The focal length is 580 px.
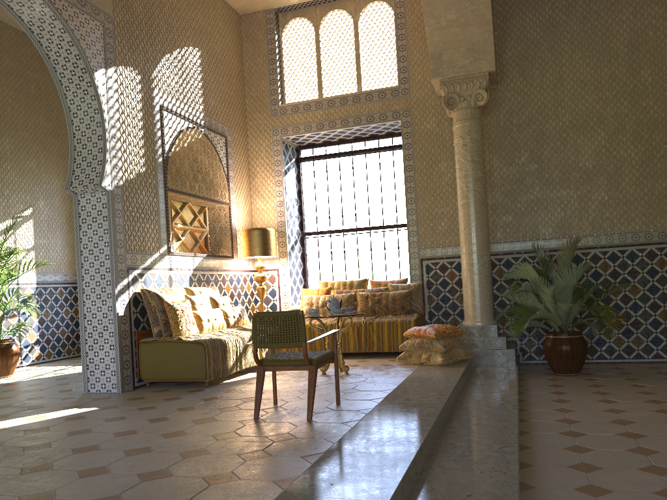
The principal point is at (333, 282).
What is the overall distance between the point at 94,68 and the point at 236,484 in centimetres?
705

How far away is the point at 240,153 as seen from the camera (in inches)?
520

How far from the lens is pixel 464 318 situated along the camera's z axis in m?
12.1

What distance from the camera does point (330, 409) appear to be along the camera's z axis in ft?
22.2

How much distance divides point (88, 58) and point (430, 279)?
7592 millimetres

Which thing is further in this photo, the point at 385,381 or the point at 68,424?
the point at 385,381

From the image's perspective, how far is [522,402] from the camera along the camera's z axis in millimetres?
8259

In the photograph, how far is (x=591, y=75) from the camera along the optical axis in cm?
1134

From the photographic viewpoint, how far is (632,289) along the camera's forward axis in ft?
36.6

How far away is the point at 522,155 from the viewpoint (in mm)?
11744

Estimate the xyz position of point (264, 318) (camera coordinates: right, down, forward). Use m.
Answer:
(-0.78, 0.40, 6.51)

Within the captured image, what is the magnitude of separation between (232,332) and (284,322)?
3.90 metres

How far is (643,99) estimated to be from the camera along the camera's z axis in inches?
436

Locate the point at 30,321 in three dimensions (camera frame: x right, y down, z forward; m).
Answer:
(-7.13, 0.93, 13.56)

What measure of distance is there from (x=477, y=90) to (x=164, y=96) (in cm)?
585

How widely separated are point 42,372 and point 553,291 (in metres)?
10.3

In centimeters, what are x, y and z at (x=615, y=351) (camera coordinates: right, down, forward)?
(552, 136, 1127)

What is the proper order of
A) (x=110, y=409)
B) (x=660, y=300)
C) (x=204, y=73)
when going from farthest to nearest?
(x=204, y=73)
(x=660, y=300)
(x=110, y=409)

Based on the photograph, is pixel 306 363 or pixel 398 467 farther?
pixel 306 363

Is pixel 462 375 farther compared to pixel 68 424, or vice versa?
pixel 462 375

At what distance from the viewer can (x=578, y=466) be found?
5397 mm

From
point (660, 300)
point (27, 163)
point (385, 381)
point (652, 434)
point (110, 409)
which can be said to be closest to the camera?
point (652, 434)

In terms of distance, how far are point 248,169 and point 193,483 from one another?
399 inches
